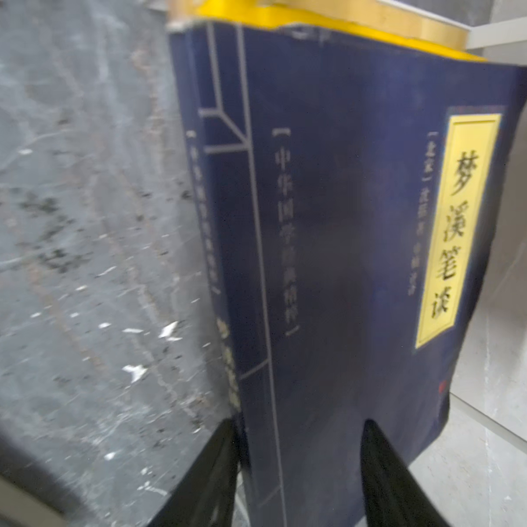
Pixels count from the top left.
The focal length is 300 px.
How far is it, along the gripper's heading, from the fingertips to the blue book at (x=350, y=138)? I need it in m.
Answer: about 0.020 m
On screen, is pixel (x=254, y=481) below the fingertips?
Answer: yes
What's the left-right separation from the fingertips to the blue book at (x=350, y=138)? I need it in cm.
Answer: 1.4 cm to the right
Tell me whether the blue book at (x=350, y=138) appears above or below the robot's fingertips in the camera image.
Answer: above
